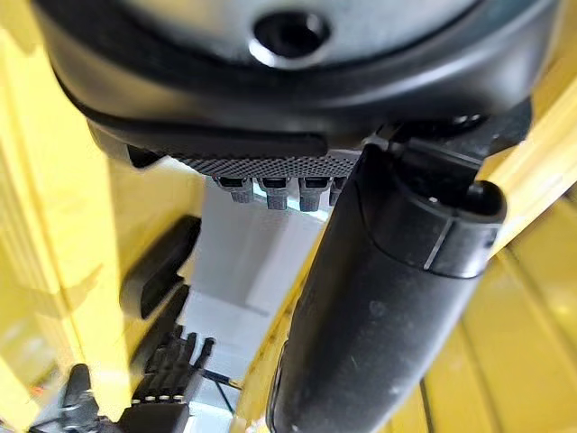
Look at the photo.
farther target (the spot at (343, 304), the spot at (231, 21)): the spot at (343, 304)
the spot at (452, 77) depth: 1.8in
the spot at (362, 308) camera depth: 2.5in
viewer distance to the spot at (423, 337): 2.5in
